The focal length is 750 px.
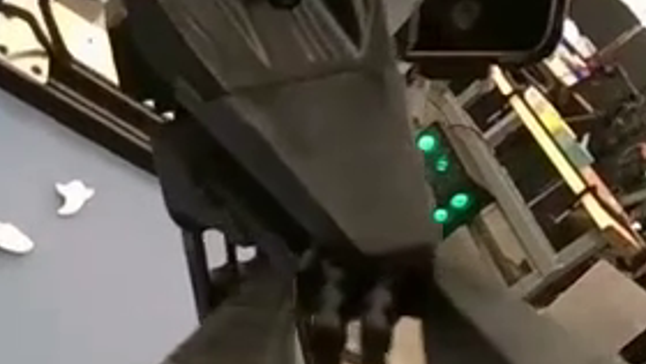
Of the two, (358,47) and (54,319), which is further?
(54,319)

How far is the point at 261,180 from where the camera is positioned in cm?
11.7

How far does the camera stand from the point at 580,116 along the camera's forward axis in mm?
4202

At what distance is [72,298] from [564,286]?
3.09 metres

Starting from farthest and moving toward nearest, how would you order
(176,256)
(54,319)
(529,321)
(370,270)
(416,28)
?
(176,256) → (54,319) → (416,28) → (370,270) → (529,321)

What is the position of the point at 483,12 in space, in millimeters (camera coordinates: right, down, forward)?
(41, -44, 196)

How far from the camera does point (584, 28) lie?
172.75 inches

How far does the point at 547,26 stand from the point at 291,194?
0.11 meters

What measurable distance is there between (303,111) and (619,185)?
3963 millimetres

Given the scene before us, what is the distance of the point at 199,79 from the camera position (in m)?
0.12

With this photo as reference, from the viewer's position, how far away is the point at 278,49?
0.13 metres

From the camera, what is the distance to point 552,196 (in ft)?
11.49

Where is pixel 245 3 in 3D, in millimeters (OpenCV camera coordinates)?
(-14, -33, 136)

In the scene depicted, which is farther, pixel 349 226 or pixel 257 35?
pixel 257 35

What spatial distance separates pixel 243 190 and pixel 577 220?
11.336ft

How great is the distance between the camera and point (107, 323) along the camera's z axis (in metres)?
0.48

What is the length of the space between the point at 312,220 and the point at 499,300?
3.1 centimetres

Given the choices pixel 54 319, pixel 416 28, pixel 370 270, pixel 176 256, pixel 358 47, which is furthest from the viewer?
pixel 176 256

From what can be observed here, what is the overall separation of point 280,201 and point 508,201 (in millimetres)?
3472

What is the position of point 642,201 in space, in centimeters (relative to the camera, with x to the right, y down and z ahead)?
(149.9, 9.1, 363.9)

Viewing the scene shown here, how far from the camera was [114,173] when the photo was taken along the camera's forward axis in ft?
2.00

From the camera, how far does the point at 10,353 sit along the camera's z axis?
1.341ft

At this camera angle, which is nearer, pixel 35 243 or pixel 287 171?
pixel 287 171
